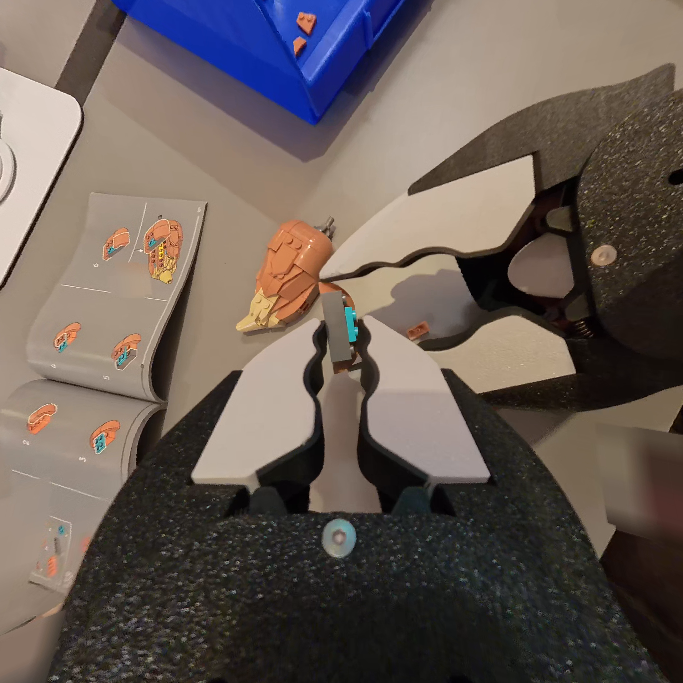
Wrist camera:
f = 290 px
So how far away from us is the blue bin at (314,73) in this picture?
192 mm
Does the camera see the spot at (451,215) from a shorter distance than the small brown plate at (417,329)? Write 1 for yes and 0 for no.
1
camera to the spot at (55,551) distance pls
252 mm
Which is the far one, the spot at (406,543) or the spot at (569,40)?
the spot at (569,40)
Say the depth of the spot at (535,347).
103 mm
